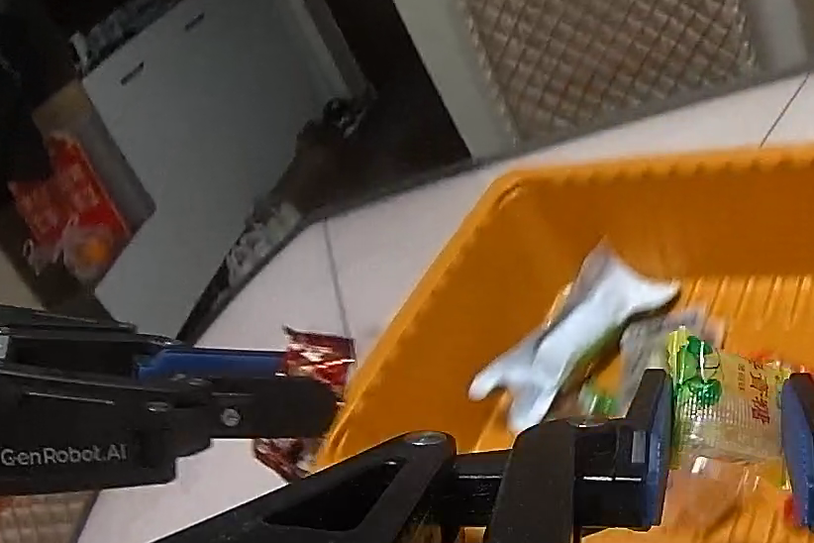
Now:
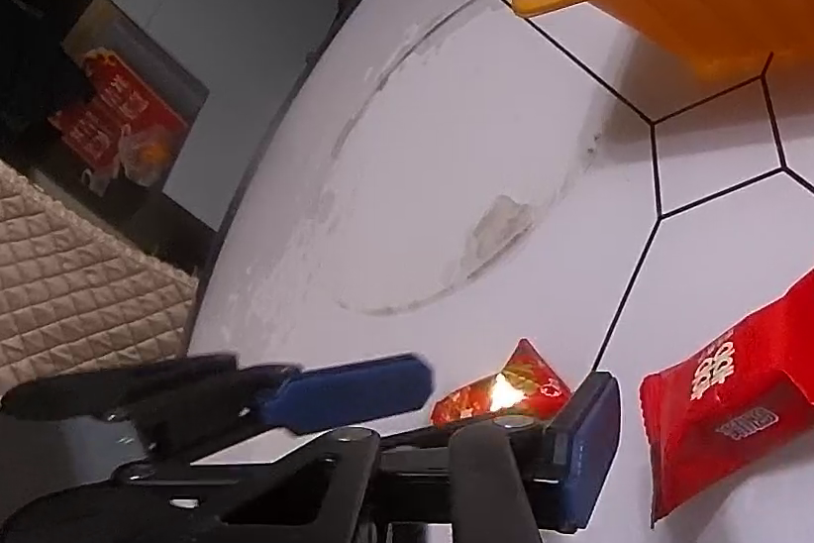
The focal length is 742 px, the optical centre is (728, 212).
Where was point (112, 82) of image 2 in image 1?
[70, 169]
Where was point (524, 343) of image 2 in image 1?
out of view
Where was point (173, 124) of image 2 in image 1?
[117, 229]
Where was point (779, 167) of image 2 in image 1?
out of view
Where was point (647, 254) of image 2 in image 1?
out of view
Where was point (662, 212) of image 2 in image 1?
out of view
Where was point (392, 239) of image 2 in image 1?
out of view
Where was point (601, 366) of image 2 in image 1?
out of view
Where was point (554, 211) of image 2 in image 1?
out of view
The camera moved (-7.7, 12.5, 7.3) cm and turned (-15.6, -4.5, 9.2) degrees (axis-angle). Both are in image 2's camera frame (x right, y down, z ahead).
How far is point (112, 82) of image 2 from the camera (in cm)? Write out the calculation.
Same point in image 1: (70, 169)
Lens distortion: too large to triangulate
Estimated depth ≈ 163.0 cm
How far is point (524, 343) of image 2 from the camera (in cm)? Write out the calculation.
Same point in image 1: out of view, so can't triangulate
Estimated depth ≈ 23.6 cm
